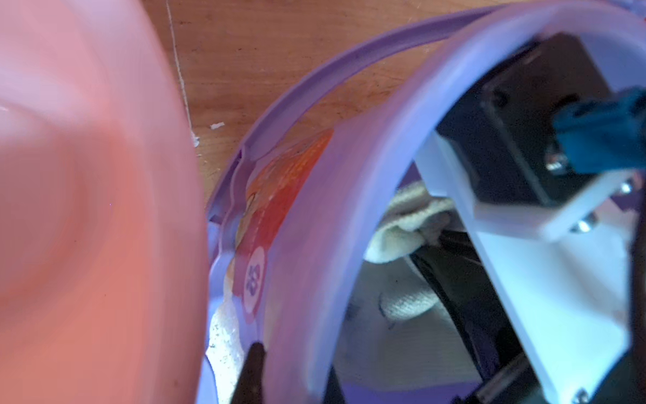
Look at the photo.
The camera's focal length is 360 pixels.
The surface at x=500, y=231 is how far from the surface at x=537, y=331 in m? Answer in JSON.
=> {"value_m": 0.031}
Please identify which of the surface at x=500, y=231 and the surface at x=319, y=354 is nearest the camera. Answer in JSON.
=> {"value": "surface at x=319, y=354"}
Find the distance between the surface at x=537, y=331 and the camera. (in m) Answer in JSON.
=> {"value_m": 0.116}
Distance from camera: which is greater, the surface at x=605, y=367 or the surface at x=291, y=381? Answer in JSON.
=> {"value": "surface at x=605, y=367"}
How far does the camera sit from the surface at x=185, y=5 in m? Answer in JSON.
=> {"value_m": 0.232}
